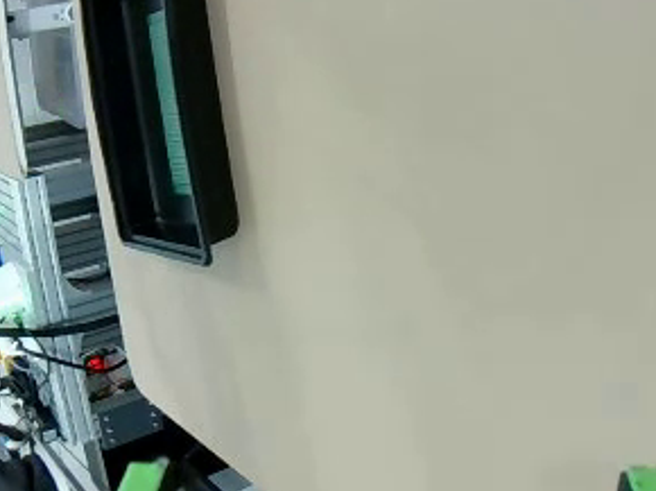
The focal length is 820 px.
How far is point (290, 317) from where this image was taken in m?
0.457

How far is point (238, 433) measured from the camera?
1.841 ft

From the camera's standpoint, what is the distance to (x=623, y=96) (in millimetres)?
245

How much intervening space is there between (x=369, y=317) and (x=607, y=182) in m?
0.161

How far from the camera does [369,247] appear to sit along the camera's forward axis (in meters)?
0.376

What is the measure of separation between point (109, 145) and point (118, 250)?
0.484 feet

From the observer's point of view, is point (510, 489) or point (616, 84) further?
point (510, 489)

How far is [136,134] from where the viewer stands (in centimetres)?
54.7

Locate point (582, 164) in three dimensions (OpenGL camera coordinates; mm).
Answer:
(86, 28, -265)

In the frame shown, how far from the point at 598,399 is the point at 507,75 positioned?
123 mm

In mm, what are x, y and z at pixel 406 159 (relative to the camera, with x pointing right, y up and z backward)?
(33, 37, -341)

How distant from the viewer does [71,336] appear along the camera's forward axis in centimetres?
162.5

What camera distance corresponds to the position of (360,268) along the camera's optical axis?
38.7 cm

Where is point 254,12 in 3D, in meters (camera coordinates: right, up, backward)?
(-0.039, 0.121, -0.409)

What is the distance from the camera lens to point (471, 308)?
330mm

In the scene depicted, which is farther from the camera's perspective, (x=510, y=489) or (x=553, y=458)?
(x=510, y=489)

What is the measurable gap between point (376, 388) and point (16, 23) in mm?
1324

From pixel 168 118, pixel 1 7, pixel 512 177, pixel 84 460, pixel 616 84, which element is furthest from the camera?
pixel 84 460

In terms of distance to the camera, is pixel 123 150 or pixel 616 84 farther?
pixel 123 150

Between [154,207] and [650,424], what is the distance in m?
0.383

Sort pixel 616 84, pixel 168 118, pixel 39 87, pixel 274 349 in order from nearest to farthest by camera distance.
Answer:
pixel 616 84 < pixel 274 349 < pixel 168 118 < pixel 39 87

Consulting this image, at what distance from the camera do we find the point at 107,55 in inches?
20.89

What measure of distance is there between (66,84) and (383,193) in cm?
147.3
